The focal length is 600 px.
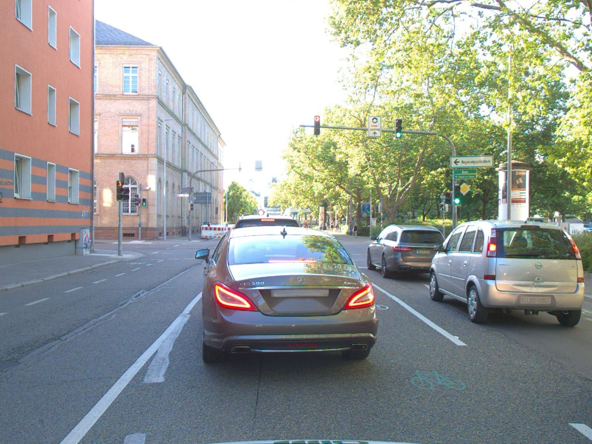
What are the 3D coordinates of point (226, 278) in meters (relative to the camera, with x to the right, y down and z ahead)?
(-0.65, 0.51, 5.62)

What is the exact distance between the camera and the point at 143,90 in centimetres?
4397

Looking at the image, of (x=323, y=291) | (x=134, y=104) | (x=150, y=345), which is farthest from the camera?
(x=134, y=104)

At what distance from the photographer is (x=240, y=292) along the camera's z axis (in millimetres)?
5649

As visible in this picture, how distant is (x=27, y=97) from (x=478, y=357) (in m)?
18.4

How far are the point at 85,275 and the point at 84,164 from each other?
31.3 ft

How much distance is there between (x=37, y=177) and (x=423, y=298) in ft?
48.8

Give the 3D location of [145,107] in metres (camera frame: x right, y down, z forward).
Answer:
(-11.11, -8.07, 44.00)

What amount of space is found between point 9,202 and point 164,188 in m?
29.0

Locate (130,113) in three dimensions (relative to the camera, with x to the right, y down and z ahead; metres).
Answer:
(-12.22, -7.68, 43.94)

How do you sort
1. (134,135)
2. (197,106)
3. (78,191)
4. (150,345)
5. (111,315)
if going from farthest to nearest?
(197,106)
(134,135)
(78,191)
(111,315)
(150,345)

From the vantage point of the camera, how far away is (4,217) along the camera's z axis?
18292mm

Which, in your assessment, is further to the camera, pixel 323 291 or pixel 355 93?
pixel 355 93

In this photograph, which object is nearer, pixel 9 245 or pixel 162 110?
pixel 9 245

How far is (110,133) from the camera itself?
43928 mm

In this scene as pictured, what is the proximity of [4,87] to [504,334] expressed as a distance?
53.5ft

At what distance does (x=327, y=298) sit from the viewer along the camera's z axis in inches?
226

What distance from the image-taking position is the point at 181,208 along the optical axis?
55.8m

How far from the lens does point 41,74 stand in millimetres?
21091

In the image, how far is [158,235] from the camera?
44.5 meters

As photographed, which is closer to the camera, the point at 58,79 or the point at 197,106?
the point at 58,79

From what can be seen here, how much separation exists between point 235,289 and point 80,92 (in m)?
22.3

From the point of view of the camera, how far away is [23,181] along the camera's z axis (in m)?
20.3
